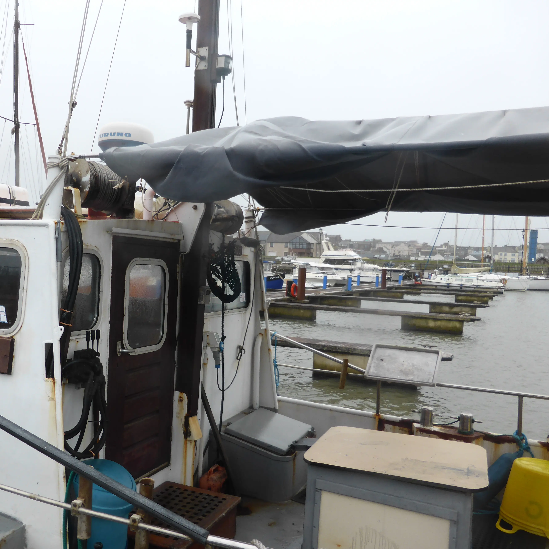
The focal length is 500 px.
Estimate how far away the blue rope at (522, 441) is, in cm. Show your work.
Edges: (514, 431), (534, 456)
Physical size ≈ 29.2 cm
Apparent size = sqrt((534 - 514)^2 + (456 - 431)^2) = 32 px
Depth = focal length * physical size / apparent size = 500 * 29.2 / 32 = 456.2 cm
